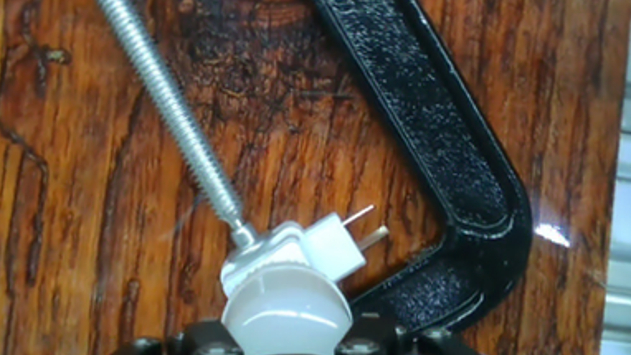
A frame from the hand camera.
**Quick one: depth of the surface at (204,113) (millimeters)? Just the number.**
363

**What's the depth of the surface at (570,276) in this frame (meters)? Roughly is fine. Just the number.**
0.38

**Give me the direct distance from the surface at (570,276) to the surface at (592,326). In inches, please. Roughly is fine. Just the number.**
1

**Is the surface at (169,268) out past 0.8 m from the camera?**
nope

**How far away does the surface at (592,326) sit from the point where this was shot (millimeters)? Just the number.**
378

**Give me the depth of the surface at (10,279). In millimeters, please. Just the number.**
369

